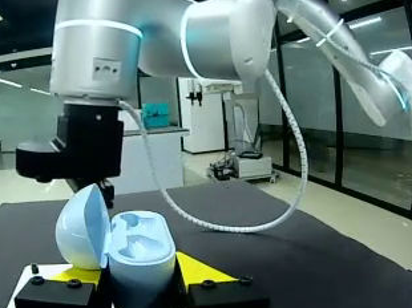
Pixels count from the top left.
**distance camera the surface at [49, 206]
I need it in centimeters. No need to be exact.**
around 65 cm

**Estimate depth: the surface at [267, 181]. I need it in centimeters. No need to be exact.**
around 332 cm

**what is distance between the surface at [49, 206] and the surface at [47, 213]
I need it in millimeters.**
around 65 mm

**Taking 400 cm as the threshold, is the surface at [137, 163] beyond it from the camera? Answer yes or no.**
no

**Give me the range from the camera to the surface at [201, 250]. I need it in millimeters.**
around 416 mm

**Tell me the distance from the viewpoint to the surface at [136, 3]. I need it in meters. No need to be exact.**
around 0.25 m

